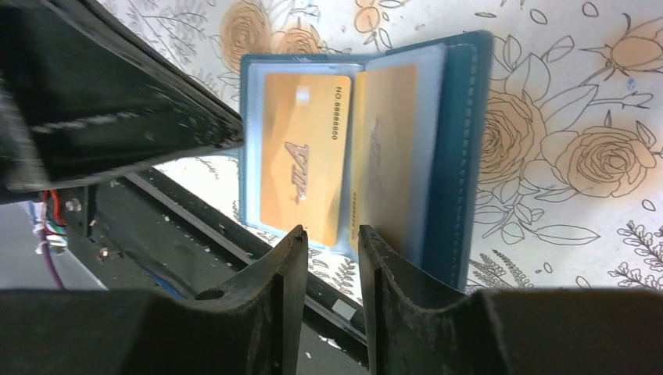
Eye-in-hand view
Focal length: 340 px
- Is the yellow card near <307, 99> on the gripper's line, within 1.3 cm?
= No.
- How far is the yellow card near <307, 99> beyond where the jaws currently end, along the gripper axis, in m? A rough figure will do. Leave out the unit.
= 0.06
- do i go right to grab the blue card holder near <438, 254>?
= Yes.
